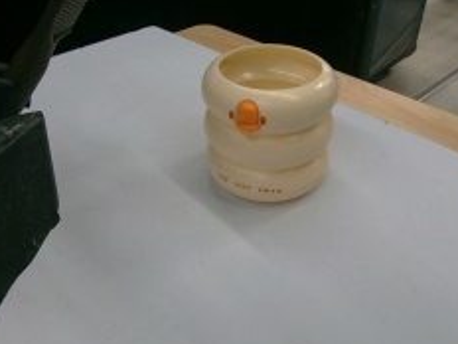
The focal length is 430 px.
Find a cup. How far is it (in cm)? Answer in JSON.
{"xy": [269, 121], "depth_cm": 29.0}
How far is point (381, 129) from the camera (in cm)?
42.9
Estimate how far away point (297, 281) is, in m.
0.28
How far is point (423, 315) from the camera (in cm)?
26.1
